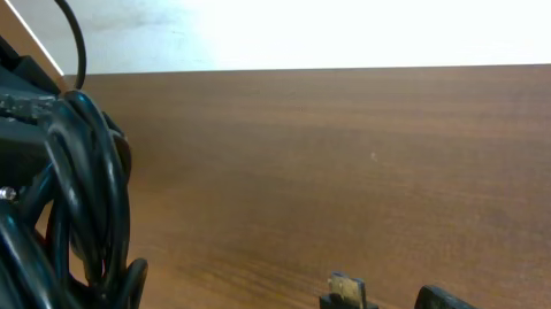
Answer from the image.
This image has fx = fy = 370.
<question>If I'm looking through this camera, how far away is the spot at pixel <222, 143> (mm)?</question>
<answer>about 610 mm</answer>
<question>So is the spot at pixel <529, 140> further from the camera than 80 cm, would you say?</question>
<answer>no</answer>
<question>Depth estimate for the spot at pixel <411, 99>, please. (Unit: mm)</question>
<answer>about 563 mm</answer>
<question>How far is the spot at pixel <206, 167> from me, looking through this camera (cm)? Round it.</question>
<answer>about 58 cm</answer>
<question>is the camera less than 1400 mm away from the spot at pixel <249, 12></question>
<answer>yes</answer>
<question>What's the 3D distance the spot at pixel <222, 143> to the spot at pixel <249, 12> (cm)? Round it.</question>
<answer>about 23 cm</answer>
